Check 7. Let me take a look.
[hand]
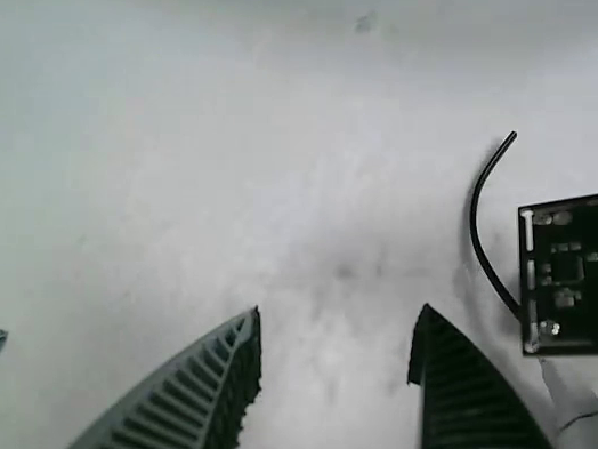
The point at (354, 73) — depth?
approximately 13.2 inches
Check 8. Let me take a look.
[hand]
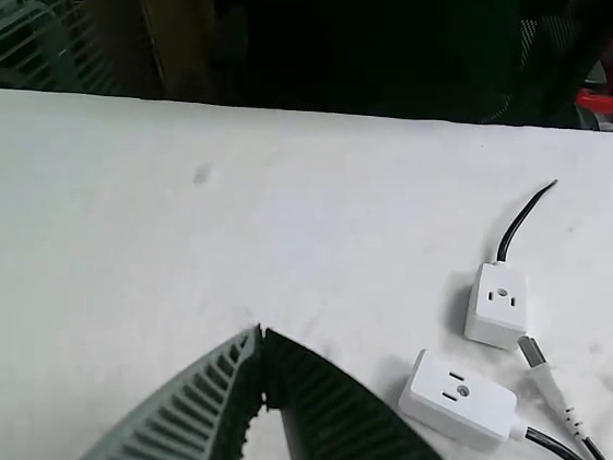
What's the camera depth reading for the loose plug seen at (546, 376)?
approximately 9.7 inches
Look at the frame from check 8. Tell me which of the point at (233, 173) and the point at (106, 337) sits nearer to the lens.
the point at (106, 337)
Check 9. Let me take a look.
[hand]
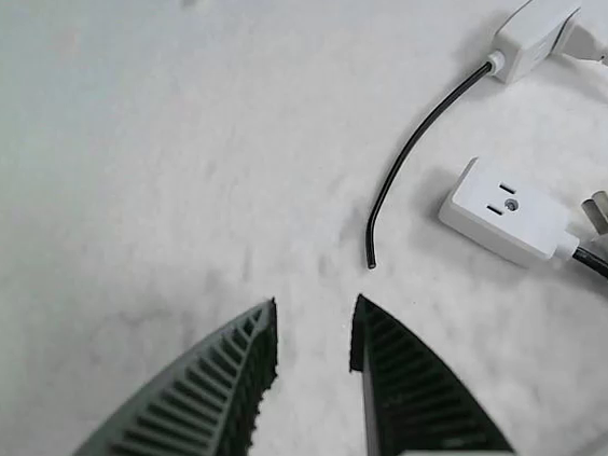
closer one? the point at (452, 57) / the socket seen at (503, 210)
the socket seen at (503, 210)
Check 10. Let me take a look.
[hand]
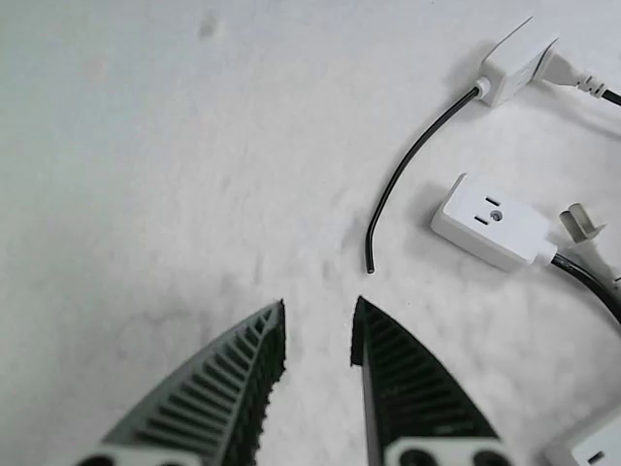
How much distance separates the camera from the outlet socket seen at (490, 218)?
approximately 8.2 inches
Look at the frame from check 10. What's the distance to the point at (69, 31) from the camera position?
approximately 12.7 inches
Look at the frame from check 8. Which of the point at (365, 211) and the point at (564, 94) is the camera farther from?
the point at (564, 94)
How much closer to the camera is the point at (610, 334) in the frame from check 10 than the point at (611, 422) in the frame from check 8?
1.7 inches
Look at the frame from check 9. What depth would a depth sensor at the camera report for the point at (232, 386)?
approximately 3.8 inches
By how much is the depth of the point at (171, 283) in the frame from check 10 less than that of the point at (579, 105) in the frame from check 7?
2.9 inches
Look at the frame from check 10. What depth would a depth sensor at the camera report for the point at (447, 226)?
approximately 8.4 inches
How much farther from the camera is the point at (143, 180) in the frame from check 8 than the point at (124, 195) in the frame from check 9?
5.4 inches
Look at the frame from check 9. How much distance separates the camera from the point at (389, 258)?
approximately 8.9 inches
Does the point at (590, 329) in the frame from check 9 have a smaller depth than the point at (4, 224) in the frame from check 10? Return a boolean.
true
